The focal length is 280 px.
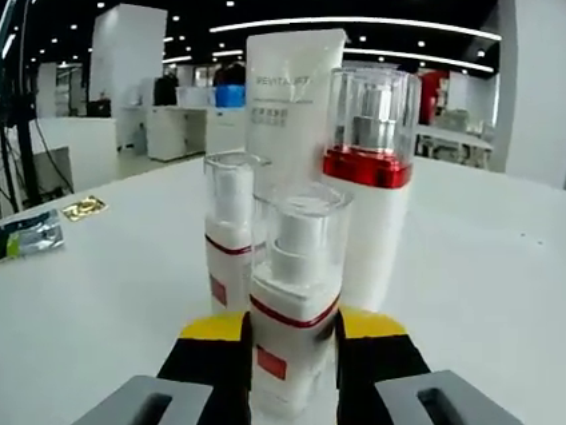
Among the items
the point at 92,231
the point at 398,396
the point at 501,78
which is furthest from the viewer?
the point at 501,78

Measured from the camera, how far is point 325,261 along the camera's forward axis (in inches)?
3.37

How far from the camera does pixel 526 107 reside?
1571 mm

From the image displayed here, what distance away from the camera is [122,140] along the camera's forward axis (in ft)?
12.424

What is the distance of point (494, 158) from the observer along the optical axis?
2.117 metres

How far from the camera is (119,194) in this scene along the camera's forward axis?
1.318 feet

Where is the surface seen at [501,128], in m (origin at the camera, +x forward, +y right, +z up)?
(1.977, 2.044, 0.734)

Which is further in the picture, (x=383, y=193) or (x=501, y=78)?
(x=501, y=78)

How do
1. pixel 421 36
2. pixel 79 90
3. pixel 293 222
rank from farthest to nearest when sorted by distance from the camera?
pixel 421 36, pixel 79 90, pixel 293 222

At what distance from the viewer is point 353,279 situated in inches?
4.84

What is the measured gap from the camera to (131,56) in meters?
3.457

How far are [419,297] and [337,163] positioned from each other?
0.547 feet

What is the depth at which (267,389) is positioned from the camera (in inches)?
4.45

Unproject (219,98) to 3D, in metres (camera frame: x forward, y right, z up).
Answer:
(2.850, -0.701, 1.233)

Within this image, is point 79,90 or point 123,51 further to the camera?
point 79,90

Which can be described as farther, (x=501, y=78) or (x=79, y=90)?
(x=79, y=90)

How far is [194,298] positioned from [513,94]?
8.901 ft

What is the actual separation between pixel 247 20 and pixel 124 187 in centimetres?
553.2

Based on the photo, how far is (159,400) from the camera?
2.14 inches

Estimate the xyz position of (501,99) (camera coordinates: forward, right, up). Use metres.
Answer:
(1.952, 2.102, 1.036)

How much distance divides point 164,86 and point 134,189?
11.142 feet

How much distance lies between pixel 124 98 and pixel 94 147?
2.675m

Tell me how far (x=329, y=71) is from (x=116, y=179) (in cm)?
211.3
